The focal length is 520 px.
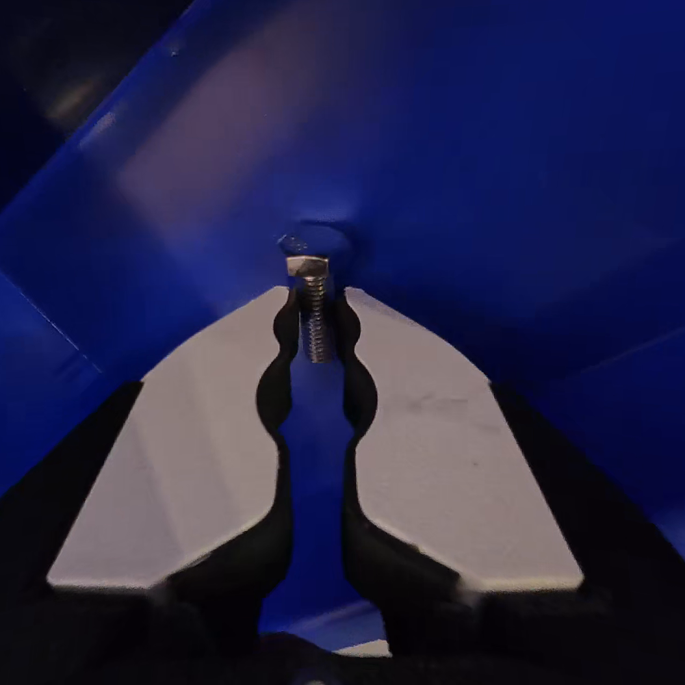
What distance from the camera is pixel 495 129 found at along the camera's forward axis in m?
0.117

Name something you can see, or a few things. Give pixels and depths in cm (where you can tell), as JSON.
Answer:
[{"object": "silver bolt", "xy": [312, 320]}, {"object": "blue bin", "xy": [574, 50], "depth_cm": 10.7}]

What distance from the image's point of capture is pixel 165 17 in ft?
0.350

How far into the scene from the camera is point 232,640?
116 mm

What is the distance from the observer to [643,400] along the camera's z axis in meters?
0.127

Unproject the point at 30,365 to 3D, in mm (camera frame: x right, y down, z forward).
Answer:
(-91, 6, 148)

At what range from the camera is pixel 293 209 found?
0.435 feet

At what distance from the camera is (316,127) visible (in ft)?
0.399

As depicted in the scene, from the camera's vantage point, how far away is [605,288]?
13.1 cm

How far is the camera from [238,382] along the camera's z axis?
3.68 inches
